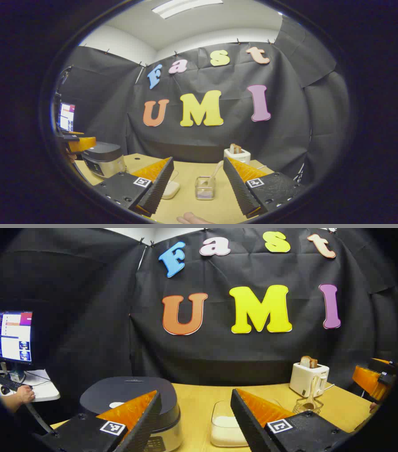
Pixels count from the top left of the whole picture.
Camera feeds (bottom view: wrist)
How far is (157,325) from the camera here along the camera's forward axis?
90.6 cm

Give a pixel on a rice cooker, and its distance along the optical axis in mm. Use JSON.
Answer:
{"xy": [166, 436], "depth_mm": 208}

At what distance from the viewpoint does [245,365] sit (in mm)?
727

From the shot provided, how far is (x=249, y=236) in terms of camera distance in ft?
2.244

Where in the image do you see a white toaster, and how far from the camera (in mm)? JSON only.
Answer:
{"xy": [308, 377], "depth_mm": 467}

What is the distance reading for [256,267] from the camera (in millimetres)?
688

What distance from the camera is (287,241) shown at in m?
0.571

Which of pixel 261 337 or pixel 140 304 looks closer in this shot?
pixel 261 337

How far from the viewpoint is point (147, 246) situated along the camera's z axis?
3.356ft

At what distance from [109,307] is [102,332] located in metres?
0.217

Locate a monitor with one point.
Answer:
(9,336)

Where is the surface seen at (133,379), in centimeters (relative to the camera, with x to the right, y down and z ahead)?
(-18.2, 13.0, 35.6)

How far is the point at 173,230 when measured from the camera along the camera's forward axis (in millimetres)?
1017

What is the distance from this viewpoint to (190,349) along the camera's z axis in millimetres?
820

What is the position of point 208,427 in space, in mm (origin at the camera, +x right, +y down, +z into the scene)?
(32, 311, 362)

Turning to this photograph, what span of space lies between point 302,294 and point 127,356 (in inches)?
48.39

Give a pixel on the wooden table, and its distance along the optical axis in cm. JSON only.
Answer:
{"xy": [199, 402], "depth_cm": 56.8}

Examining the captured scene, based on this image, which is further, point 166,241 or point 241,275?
point 166,241

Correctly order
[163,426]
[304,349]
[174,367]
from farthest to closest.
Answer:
1. [174,367]
2. [304,349]
3. [163,426]

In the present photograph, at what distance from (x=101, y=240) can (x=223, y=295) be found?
1.090 m

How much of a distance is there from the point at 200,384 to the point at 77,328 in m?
0.891
